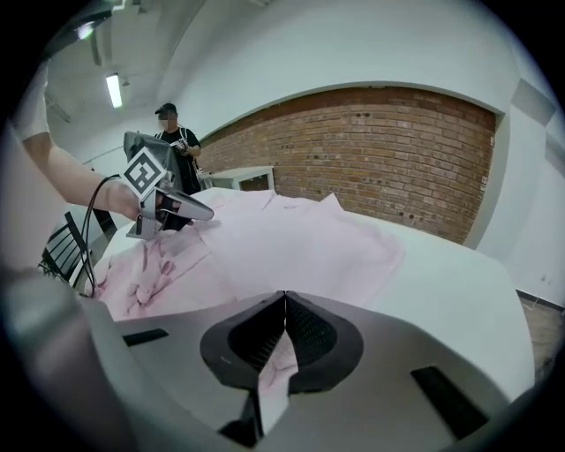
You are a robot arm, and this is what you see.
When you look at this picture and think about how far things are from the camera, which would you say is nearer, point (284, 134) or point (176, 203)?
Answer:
Point (176, 203)
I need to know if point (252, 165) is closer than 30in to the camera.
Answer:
No
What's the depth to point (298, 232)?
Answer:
9.7in
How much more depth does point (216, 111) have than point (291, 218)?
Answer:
45.0in
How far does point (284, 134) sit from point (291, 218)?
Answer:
52.9in
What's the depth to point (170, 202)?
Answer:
7.7in
